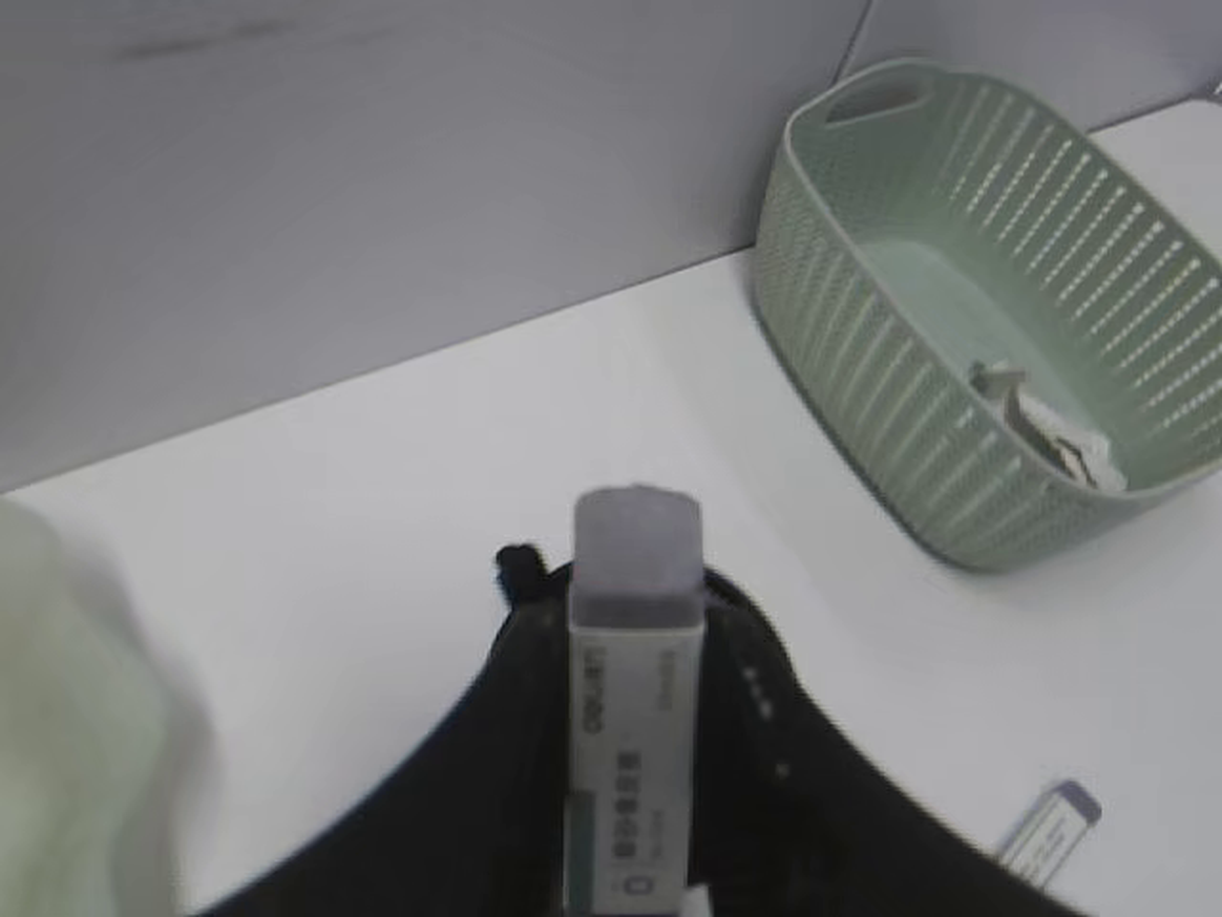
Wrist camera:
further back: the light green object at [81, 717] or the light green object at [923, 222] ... the light green object at [923, 222]
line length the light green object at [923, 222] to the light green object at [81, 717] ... 42.0 centimeters
